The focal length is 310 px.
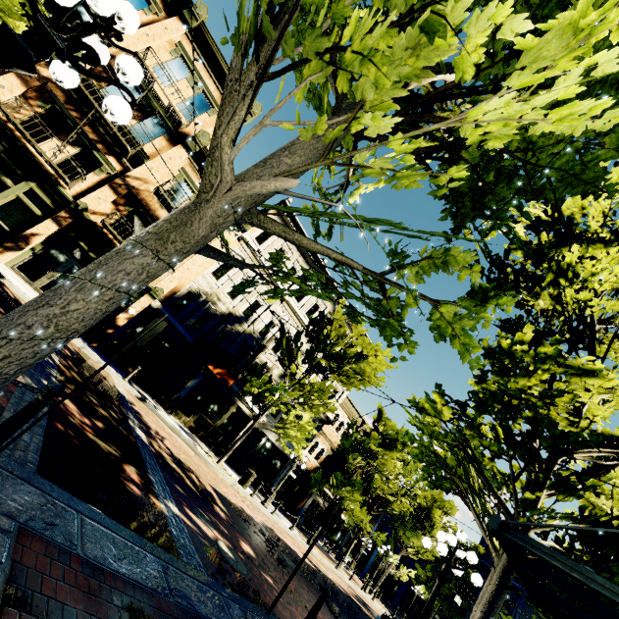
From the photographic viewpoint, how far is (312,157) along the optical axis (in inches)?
104

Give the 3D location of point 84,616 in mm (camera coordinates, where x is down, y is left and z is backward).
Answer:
(2376, 1740, -2425)

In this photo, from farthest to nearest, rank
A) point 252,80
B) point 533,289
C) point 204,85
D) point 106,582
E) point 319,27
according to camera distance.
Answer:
point 204,85 > point 533,289 > point 106,582 > point 252,80 > point 319,27

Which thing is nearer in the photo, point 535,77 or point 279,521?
point 535,77

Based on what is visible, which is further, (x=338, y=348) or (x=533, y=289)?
(x=338, y=348)

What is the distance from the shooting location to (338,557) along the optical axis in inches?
1114

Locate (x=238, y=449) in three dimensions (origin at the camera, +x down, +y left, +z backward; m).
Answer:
(9.31, 4.70, -20.84)

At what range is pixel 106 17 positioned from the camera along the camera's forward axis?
286 cm

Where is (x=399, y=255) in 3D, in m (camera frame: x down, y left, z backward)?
(-0.45, -0.75, -2.63)

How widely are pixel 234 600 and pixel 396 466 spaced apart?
21427 mm

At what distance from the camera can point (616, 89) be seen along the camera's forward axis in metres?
2.56

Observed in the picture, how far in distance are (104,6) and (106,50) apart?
0.74 m

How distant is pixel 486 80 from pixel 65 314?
3.55 m

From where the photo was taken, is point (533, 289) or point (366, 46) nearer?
point (366, 46)

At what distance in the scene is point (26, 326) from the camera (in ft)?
5.69

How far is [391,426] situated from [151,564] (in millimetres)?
23303

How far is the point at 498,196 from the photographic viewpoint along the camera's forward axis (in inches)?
133

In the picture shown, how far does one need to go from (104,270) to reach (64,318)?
0.35 metres

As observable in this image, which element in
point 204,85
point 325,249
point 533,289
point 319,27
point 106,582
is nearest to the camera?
point 319,27

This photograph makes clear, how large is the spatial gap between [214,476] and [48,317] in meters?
14.2

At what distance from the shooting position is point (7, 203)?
13183mm

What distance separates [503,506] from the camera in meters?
7.74

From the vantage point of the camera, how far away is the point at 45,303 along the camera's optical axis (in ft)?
5.88
